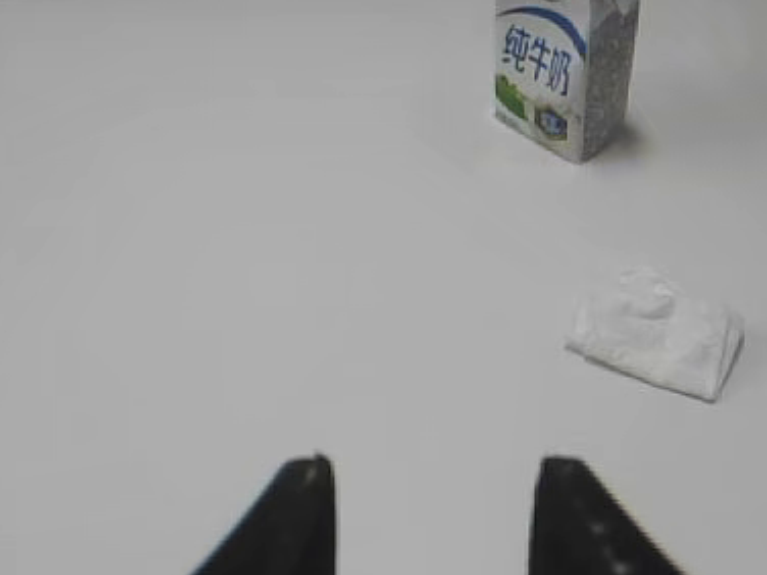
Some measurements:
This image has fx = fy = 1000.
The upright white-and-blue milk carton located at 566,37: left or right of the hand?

Right.

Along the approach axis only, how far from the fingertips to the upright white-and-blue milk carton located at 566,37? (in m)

About 0.369m.

